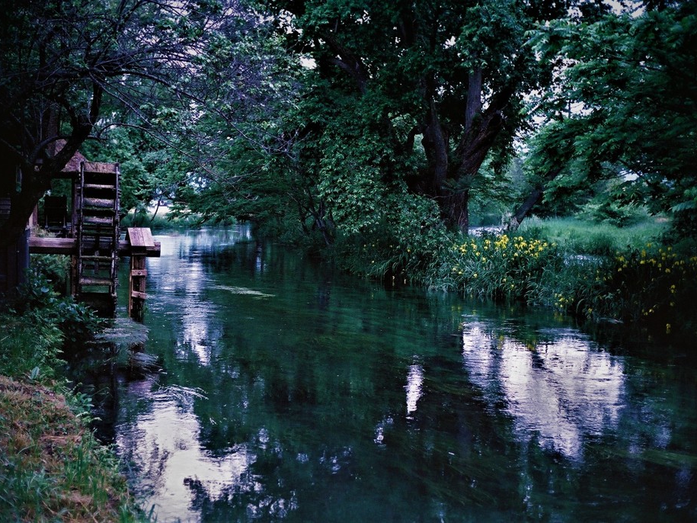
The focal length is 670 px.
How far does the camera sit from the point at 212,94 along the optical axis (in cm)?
988

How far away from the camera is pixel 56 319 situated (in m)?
10.5

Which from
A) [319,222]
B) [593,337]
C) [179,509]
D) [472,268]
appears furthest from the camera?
[319,222]

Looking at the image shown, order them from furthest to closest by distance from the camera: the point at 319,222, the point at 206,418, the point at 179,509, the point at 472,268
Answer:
the point at 319,222, the point at 472,268, the point at 206,418, the point at 179,509

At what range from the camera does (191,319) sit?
45.6ft

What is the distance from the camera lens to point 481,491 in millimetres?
5809

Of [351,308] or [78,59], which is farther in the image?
[351,308]

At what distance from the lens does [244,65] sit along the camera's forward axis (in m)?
10.1

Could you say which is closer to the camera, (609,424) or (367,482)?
(367,482)

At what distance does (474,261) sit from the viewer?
19.2m

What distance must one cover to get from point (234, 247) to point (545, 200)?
27.8m

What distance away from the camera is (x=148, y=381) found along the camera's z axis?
9.03 metres

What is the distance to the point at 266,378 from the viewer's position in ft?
31.0

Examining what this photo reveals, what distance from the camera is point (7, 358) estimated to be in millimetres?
7398

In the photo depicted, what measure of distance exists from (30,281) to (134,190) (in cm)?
1404

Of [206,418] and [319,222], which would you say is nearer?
[206,418]

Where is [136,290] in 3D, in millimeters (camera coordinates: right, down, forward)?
(-4140, 573, 12956)

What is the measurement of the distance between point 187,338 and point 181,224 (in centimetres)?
4854

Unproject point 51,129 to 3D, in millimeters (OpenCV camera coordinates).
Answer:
(-4790, -2131, 10664)

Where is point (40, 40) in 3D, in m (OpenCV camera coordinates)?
(-3.68, -2.64, 7.90)

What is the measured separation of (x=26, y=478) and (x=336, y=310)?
1142cm

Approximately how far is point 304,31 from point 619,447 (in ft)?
56.5

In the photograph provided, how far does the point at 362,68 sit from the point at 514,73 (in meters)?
5.58
